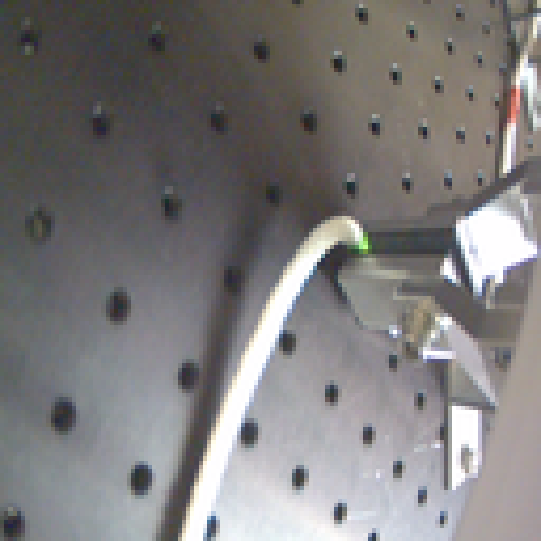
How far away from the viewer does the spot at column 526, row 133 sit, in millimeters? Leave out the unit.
264

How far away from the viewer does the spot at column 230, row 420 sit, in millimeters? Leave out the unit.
114

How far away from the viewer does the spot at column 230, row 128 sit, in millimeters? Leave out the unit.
127

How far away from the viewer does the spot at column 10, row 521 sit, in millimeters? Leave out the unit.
102

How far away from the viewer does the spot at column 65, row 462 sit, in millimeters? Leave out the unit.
97

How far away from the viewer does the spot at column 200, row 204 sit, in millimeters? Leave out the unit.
121

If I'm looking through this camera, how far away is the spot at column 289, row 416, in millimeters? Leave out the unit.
138

